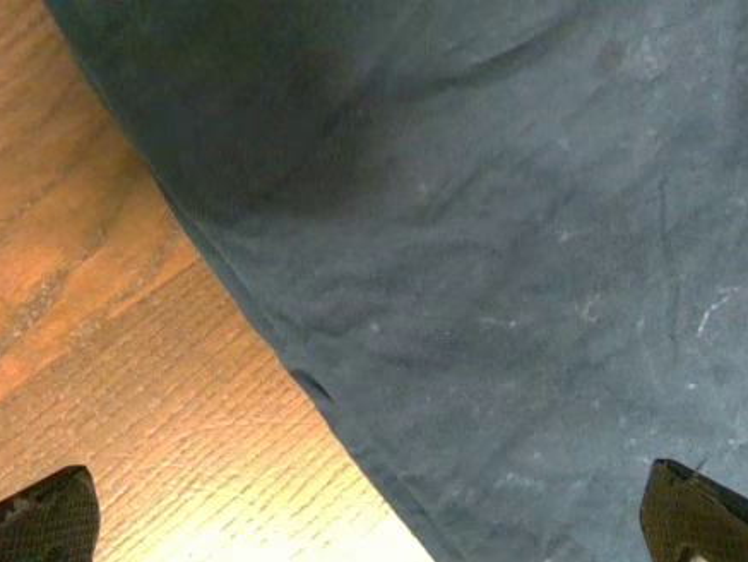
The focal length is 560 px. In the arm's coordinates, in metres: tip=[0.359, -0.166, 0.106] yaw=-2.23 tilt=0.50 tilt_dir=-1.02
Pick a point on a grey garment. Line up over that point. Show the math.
Grey garment: pixel (546, 211)
Going straight down, the gripper lands at: (308, 412)
Offset right in the picture ~ 0.088 m
Offset up in the picture ~ 0.076 m
Picture right, in the arm's axes = (cos(yaw), sin(yaw)) = (cos(-2.23), sin(-2.23)) = (-0.612, -0.790)
Picture up, in the arm's axes = (-sin(yaw), cos(yaw)) = (0.790, -0.612)
Move = offset right * picture right + offset up * picture up = 0.088 * (-0.612, -0.790) + 0.076 * (0.790, -0.612) = (0.006, -0.116) m
Target = tip + move = (0.359, -0.166) + (0.006, -0.116) = (0.365, -0.282) m
Length of the move = sqrt(0.006**2 + (-0.116)**2) = 0.116 m
Lined up before the move (within 0.02 m)? 0.116 >= 0.02, so no
